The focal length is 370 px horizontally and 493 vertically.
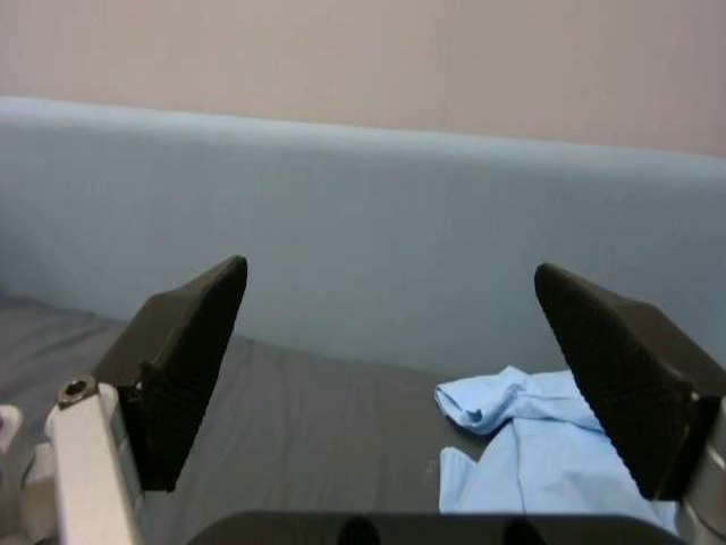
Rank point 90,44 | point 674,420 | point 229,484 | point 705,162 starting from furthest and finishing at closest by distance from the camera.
1. point 90,44
2. point 705,162
3. point 229,484
4. point 674,420

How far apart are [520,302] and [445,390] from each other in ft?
0.806

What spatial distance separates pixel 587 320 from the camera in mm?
102

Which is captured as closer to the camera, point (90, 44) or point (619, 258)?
point (619, 258)

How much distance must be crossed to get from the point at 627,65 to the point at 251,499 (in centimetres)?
91.9

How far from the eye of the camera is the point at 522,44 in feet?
2.541

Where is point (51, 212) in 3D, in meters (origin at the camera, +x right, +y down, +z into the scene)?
(-0.771, -0.116, 0.908)

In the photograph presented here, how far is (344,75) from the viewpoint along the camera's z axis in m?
0.842

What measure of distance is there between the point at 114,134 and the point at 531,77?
37.02 inches

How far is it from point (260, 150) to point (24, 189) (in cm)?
63.6

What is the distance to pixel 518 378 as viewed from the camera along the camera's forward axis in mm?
570

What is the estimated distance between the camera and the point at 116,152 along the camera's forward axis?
2.781ft

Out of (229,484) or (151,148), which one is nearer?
(229,484)

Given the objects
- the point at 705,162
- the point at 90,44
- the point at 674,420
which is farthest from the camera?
the point at 90,44

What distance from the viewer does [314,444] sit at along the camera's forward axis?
1.727ft

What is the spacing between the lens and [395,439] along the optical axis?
0.549 meters

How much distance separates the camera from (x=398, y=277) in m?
0.787

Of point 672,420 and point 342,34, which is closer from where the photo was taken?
point 672,420

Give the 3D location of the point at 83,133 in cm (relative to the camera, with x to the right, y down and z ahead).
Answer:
(-64.9, -24.8, 85.3)

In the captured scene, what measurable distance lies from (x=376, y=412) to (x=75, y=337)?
595mm

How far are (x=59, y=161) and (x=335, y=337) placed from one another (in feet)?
2.422

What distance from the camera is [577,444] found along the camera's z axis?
17.27 inches

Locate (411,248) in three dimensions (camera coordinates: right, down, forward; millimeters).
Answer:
(106, -42, 772)
